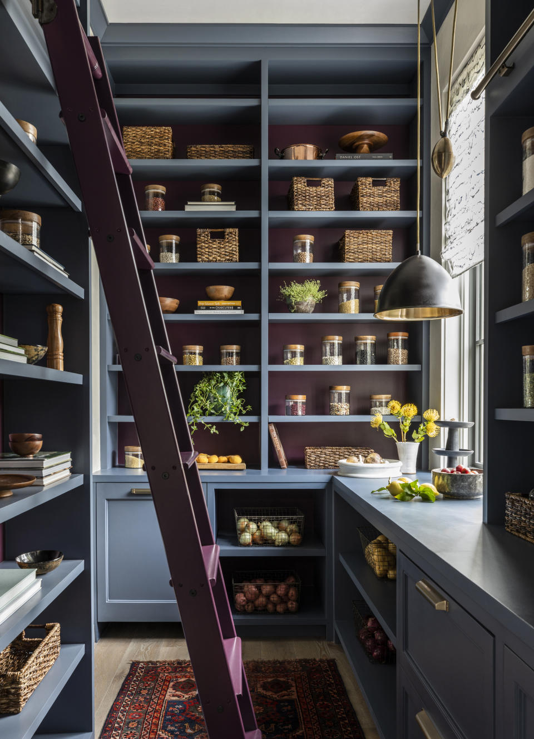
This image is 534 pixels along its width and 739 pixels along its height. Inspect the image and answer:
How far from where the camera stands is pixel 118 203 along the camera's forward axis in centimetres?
143

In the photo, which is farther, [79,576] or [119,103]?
[119,103]

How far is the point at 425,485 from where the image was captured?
232 cm

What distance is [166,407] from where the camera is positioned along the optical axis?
1.41 m

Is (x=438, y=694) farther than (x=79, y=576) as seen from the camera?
No

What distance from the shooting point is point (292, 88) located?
3584mm

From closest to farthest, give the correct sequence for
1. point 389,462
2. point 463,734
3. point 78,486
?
point 463,734
point 78,486
point 389,462

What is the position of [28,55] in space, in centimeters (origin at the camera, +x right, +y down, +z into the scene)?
(-67, -89, 160)

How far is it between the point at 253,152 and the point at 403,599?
2666 millimetres

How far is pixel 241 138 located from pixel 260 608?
9.32 feet

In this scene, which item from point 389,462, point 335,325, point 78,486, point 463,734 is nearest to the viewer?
point 463,734

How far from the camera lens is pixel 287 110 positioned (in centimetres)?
341

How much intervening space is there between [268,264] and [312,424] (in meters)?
1.05

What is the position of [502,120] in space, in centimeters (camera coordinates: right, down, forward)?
(80, -85, 194)

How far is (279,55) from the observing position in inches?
128

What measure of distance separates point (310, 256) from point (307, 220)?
0.22 m

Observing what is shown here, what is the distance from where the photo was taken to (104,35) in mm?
3186

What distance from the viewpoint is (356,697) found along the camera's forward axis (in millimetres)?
2428

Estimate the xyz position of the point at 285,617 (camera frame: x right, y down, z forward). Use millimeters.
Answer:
(99, 1318, 3010)

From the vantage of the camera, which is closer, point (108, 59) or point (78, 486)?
point (78, 486)

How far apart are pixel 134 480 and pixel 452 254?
2.07 meters

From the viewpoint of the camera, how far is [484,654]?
1.19 meters

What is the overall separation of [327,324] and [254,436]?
857 mm
